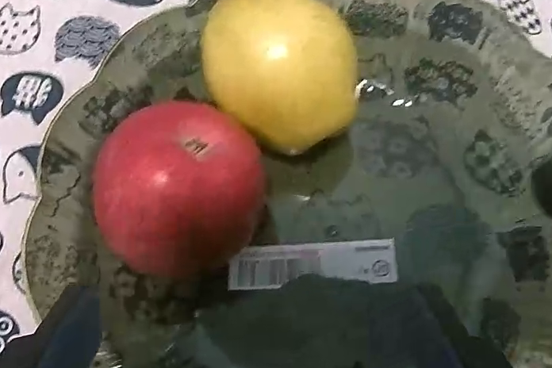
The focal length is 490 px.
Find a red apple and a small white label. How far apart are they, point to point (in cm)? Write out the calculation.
Red apple: pixel (180, 181), depth ≈ 17.0 cm
Small white label: pixel (268, 267), depth ≈ 21.1 cm
Difference across the image ≈ 5.2 cm
Depth difference = 21.1 - 17.0 = 4.1 cm
Straight-line distance = √(difference across the image² + depth difference²) = √(5.2² + 4.1²) = 6.6 cm
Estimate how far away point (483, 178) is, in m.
0.223
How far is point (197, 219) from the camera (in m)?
0.171
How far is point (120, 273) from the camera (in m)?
0.214
